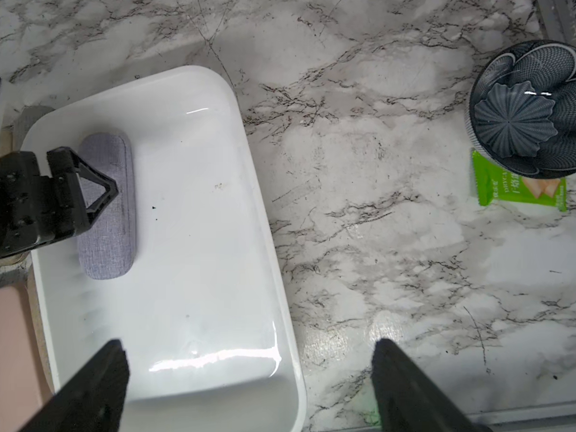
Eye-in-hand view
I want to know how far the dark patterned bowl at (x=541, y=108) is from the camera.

34.3 cm

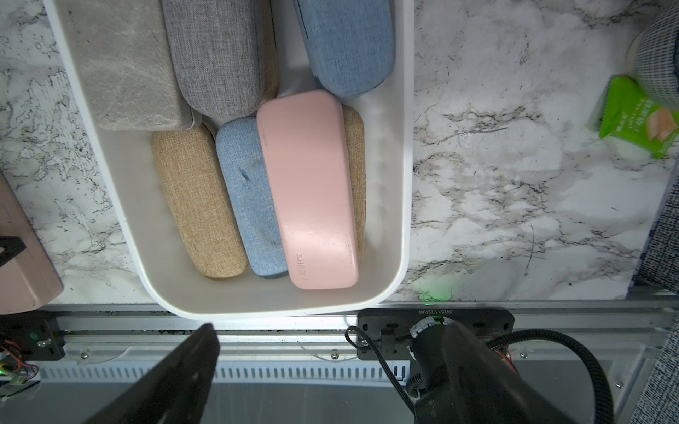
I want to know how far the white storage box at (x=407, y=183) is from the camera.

19.7 cm

